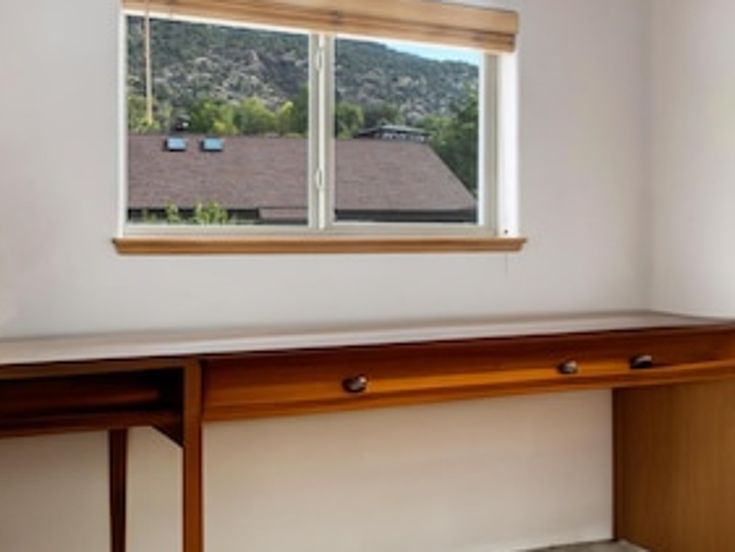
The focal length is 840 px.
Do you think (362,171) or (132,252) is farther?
(362,171)

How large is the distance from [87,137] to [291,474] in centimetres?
112

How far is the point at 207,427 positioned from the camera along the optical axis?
7.76 feet

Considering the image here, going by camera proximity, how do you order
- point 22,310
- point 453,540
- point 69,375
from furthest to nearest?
1. point 453,540
2. point 22,310
3. point 69,375

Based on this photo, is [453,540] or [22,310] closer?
[22,310]

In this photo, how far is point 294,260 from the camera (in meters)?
2.50

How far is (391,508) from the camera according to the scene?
2618 millimetres

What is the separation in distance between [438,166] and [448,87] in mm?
268

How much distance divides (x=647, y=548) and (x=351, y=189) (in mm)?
1581

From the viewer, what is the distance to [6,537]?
7.08ft

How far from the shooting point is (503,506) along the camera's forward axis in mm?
2791

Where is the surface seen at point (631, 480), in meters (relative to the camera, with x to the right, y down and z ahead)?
(0.93, 0.72, 2.90)

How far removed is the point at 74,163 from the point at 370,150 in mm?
934

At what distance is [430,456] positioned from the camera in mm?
2684

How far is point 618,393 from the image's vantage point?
2.96 meters

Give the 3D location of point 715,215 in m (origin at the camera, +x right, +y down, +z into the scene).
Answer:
(1.13, -0.19, 2.76)

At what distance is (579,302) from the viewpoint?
9.53ft

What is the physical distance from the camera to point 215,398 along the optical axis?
1.85 m

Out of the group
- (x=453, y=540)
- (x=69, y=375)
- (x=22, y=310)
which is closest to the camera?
(x=69, y=375)

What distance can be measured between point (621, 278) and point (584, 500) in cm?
80

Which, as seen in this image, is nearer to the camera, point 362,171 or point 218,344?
point 218,344

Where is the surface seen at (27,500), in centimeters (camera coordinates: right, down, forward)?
(-91, 60, 219)

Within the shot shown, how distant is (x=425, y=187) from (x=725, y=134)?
964mm
